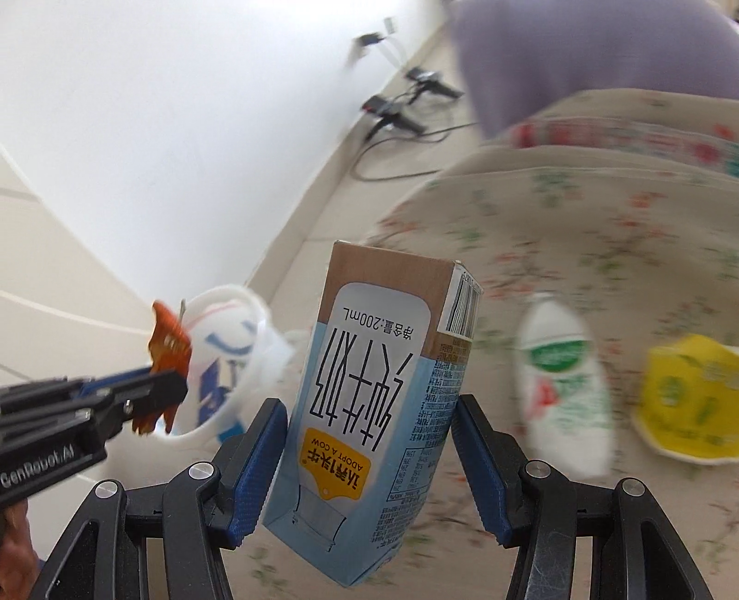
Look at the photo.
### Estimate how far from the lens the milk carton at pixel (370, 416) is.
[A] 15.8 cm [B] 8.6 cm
[B] 8.6 cm

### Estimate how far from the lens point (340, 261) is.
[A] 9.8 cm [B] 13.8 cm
[A] 9.8 cm

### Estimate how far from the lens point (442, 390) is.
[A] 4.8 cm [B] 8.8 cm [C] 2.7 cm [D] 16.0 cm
[B] 8.8 cm

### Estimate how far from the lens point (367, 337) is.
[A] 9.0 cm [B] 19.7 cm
[A] 9.0 cm

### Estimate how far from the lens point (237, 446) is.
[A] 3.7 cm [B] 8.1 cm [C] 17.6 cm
[B] 8.1 cm

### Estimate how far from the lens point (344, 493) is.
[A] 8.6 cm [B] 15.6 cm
[A] 8.6 cm

